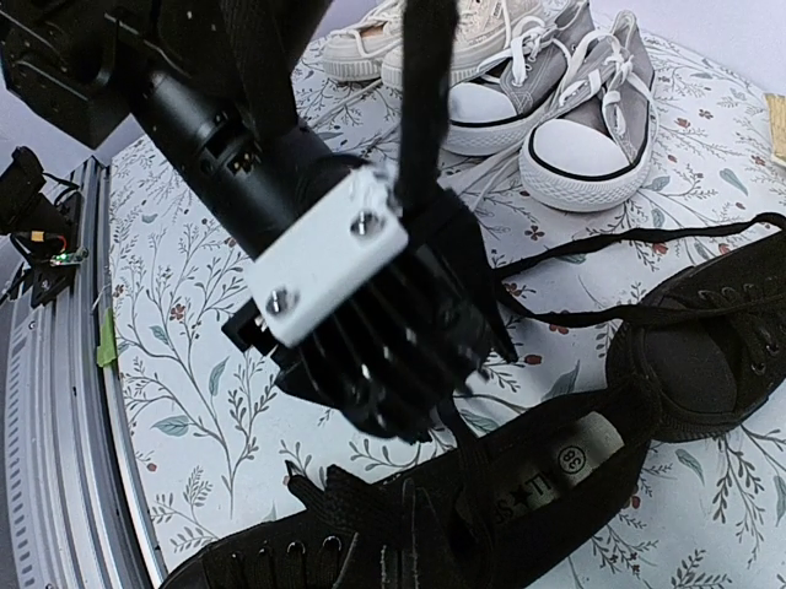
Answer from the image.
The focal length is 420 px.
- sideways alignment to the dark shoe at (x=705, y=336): 0.14 meters to the right
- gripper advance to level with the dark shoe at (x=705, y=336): 0.07 meters
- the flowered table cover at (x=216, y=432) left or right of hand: Left
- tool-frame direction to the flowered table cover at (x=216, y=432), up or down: Down
